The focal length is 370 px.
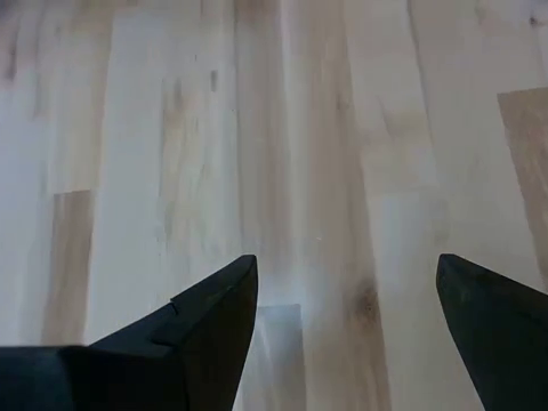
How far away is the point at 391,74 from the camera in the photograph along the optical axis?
9.30 inches

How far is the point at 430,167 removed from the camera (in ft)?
0.700

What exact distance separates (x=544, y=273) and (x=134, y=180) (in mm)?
253

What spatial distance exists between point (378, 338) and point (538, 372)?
0.446 ft

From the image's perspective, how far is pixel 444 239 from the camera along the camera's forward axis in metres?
0.200

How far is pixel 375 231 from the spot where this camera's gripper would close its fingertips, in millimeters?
109

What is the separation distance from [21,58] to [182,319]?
32.7 cm

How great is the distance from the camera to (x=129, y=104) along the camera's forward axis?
274 mm

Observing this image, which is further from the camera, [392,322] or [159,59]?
[159,59]

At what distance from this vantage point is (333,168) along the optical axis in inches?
8.92

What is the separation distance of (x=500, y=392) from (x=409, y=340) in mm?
125

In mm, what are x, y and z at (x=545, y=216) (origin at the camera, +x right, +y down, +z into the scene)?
(152, 6, 191)

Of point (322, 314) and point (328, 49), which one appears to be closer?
point (322, 314)

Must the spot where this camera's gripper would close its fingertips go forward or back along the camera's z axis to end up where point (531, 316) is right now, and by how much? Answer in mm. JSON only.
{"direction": "back", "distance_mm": 41}

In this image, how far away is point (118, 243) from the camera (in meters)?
0.244

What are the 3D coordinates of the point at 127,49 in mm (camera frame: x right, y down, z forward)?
(-109, -116, 289)

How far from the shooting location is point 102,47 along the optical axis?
29.5 centimetres

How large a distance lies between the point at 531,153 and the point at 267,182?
15.9cm

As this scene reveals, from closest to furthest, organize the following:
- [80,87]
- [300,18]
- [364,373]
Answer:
[364,373] → [300,18] → [80,87]

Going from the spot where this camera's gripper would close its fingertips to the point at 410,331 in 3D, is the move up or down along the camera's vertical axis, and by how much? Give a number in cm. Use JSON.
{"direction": "down", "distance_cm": 4.8}

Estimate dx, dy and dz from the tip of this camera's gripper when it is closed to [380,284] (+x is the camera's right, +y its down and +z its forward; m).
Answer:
(0.038, 0.024, 0.094)

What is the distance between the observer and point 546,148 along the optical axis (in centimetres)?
20.1

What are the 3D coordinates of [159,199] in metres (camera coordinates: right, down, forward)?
(-0.073, -0.004, 0.247)

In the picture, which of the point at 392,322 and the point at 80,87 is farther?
the point at 80,87

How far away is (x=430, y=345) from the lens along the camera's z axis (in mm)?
187

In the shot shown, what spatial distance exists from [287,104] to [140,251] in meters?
0.133

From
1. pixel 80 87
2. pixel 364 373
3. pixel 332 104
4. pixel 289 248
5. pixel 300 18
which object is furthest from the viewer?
pixel 80 87
